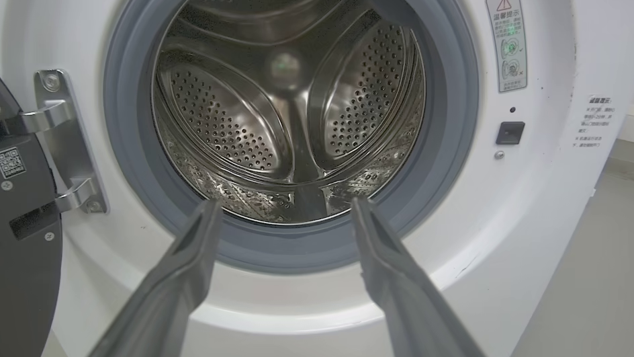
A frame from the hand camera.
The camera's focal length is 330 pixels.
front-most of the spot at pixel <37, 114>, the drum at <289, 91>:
the spot at pixel <37, 114>
